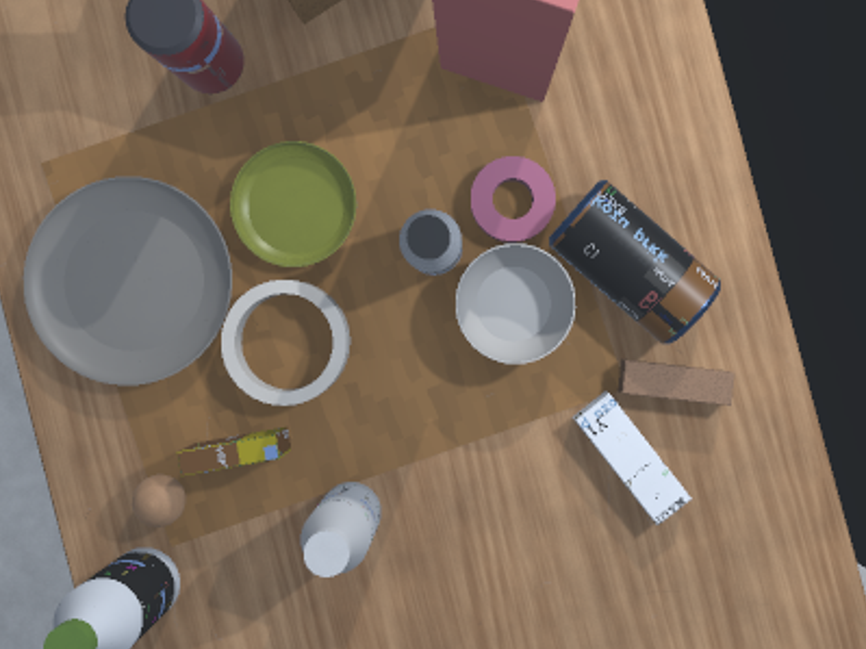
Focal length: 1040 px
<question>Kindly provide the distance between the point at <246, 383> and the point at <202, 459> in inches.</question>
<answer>2.6</answer>
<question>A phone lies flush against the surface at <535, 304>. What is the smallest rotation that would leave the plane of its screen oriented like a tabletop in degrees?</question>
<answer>0</answer>
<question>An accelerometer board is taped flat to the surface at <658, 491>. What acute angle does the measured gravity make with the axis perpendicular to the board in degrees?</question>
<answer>0</answer>
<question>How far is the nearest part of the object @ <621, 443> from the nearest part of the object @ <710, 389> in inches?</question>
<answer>0.3</answer>
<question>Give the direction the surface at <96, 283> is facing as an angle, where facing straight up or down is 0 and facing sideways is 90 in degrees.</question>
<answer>0</answer>
